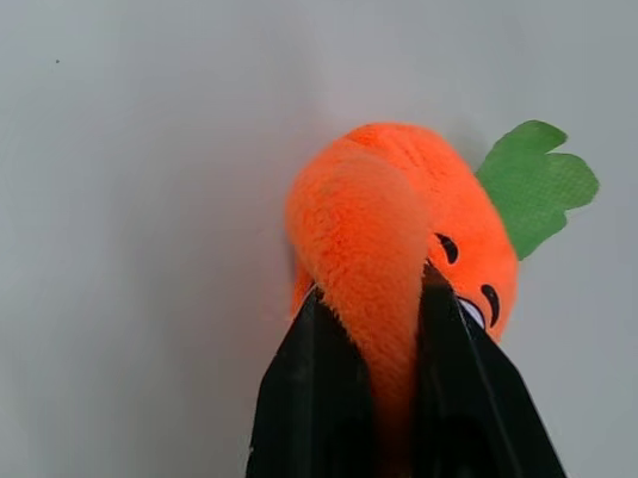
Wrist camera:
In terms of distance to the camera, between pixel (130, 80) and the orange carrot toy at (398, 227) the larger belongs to pixel (130, 80).
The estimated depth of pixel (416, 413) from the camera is 65 millimeters.
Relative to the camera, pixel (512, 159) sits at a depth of 136 millimeters.
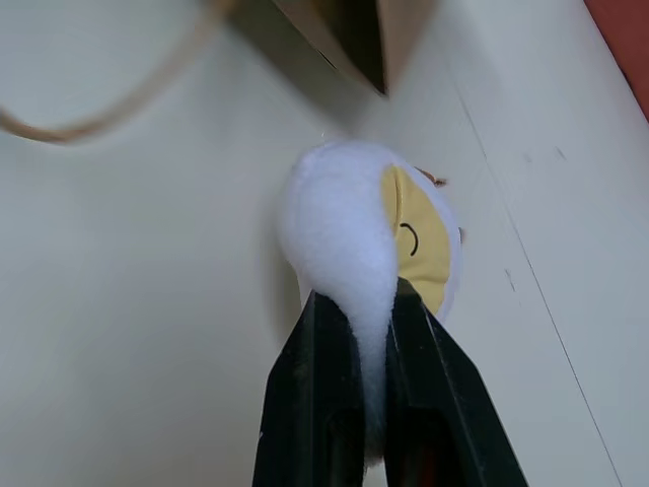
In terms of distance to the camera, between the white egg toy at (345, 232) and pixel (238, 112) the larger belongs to pixel (238, 112).
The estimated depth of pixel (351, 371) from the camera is 62 millimeters.
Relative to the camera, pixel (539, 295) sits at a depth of 227 millimeters.
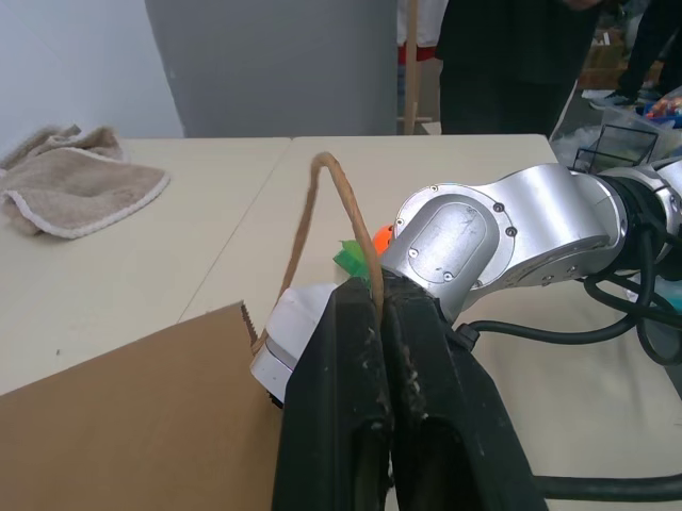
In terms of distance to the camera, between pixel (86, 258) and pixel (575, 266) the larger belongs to pixel (86, 258).
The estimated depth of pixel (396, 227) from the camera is 203 millimeters.
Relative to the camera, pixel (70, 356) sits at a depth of 355 millimeters.
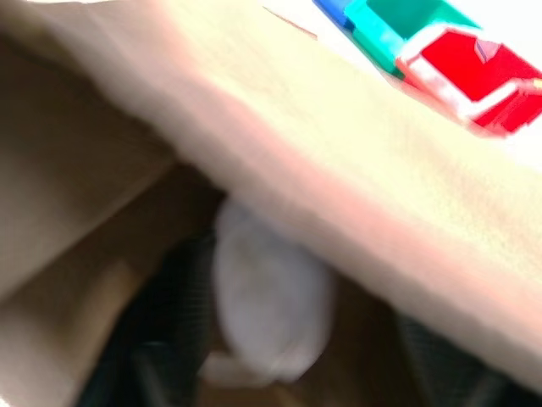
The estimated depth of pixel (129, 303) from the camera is 68 millimeters.
